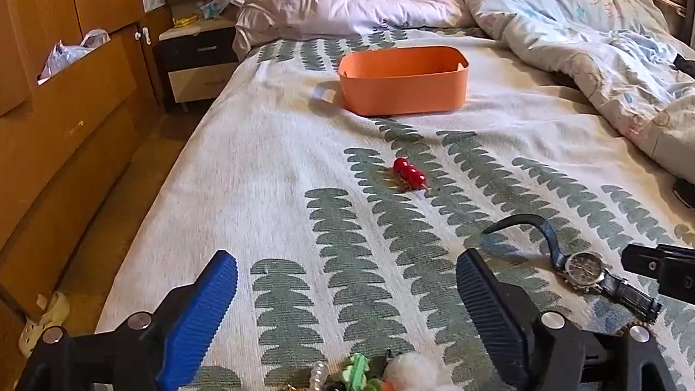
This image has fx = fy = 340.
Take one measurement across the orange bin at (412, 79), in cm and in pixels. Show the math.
Real size ≈ 18.4 cm
Opposite edges: (341, 84), (467, 76)
Apparent size = sqrt((467 - 341)^2 + (84 - 76)^2) = 126 px
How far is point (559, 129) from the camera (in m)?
0.414
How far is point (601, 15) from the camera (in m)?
0.939
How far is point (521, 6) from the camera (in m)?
0.880
